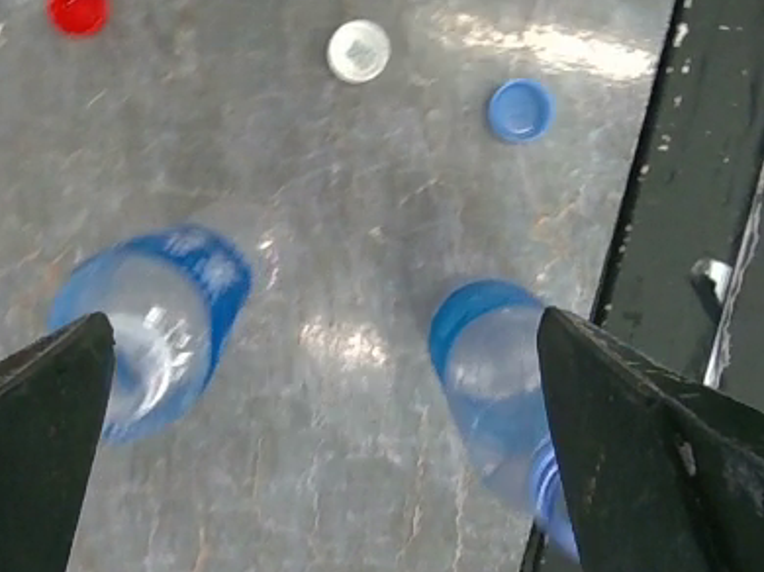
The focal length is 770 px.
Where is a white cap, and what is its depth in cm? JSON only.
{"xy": [357, 51], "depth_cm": 40.7}
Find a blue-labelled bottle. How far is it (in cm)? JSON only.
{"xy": [175, 286], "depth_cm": 24.7}
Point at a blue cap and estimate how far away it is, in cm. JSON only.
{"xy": [520, 110], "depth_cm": 40.7}
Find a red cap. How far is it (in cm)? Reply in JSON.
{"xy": [79, 2], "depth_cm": 40.9}
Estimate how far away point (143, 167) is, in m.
0.42
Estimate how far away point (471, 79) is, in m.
0.41
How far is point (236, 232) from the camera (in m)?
0.42
